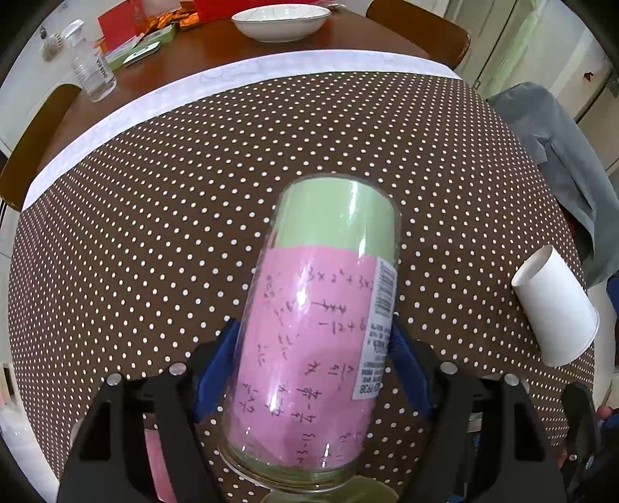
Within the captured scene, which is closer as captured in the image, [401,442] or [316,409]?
[316,409]

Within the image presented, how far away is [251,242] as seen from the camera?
6.31 inches

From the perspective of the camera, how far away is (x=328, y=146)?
0.190m

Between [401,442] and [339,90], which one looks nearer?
[401,442]

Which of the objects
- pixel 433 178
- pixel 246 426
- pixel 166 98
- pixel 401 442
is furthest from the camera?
pixel 166 98

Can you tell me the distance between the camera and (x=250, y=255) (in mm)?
158

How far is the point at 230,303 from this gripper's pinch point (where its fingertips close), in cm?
5.5

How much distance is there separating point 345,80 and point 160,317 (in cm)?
31.0

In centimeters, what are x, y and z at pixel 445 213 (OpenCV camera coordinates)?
(11.3, -3.9, 17.7)

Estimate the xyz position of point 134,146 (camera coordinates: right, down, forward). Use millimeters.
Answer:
(-196, -125, 189)

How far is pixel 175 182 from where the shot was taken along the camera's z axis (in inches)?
6.95

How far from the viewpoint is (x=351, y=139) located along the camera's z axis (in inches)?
7.64

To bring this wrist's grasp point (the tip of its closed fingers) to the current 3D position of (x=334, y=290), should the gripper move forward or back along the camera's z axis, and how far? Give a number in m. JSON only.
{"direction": "back", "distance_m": 0.046}

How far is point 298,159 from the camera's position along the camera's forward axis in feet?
0.603

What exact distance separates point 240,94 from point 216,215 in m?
0.159

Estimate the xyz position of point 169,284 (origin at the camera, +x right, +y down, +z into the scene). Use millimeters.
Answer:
(-101, 18, 148)

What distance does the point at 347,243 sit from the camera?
9.0cm

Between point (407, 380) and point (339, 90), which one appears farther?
point (339, 90)

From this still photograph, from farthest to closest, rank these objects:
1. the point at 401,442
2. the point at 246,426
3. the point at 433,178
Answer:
the point at 433,178 > the point at 401,442 > the point at 246,426

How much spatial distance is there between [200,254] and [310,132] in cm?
14.1

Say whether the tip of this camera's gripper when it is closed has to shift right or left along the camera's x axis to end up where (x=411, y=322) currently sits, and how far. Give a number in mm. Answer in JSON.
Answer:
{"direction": "right", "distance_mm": 69}

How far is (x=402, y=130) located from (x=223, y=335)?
231 mm

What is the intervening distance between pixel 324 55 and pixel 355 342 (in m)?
0.363

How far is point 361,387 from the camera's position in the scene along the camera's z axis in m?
0.079

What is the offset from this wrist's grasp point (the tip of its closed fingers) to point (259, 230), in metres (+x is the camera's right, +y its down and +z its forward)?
(-0.036, -0.055, 0.033)

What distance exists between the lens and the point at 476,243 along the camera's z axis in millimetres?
169

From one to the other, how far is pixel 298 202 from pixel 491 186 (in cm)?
22.3
